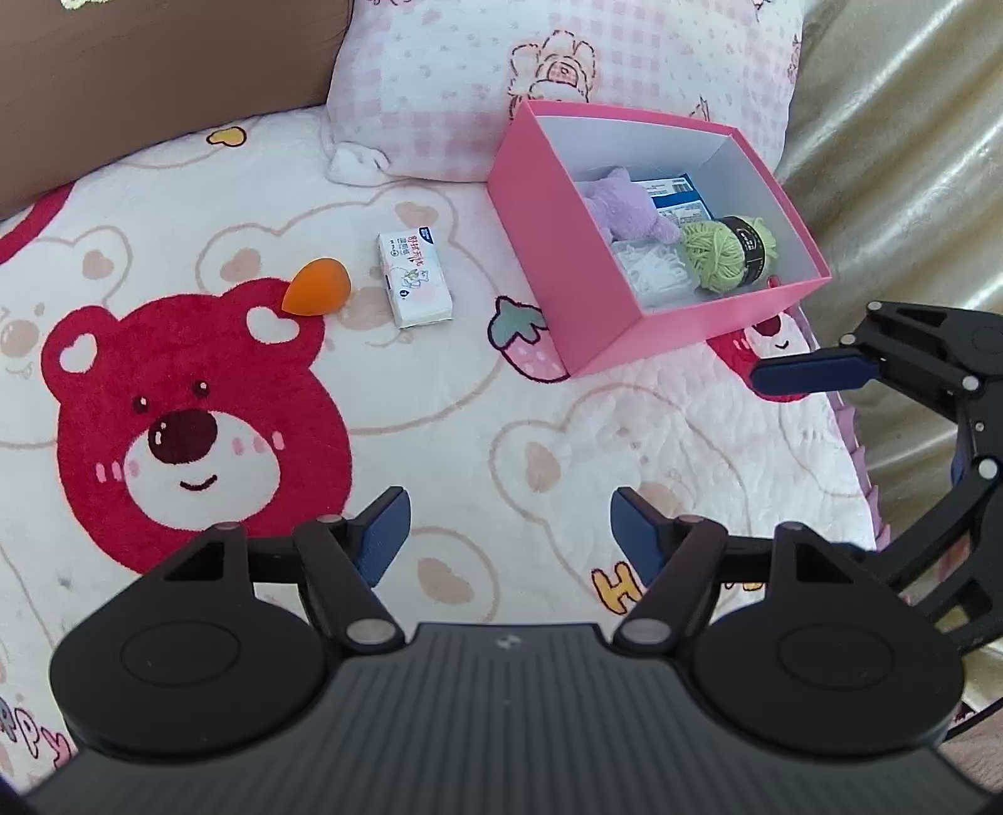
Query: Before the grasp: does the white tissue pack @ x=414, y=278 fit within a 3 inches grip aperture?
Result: Yep
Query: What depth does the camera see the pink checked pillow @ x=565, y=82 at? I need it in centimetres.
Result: The camera is 37.3 centimetres from the pink checked pillow @ x=565, y=82.
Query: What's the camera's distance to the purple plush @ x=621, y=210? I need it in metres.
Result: It's about 0.399 metres away.
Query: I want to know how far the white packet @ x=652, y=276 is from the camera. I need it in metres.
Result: The camera is 0.407 metres from the white packet @ x=652, y=276.
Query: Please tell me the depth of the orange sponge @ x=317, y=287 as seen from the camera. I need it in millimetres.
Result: 308 millimetres, roughly.
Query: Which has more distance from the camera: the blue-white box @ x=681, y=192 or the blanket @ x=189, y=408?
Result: The blue-white box is further away.
